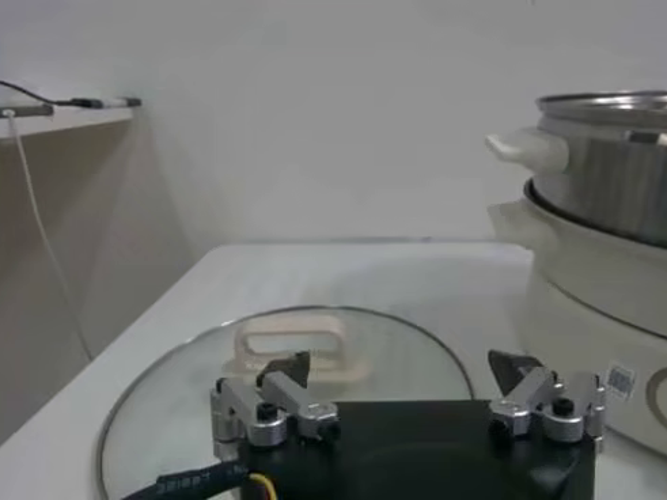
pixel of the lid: (387, 356)
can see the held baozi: No.
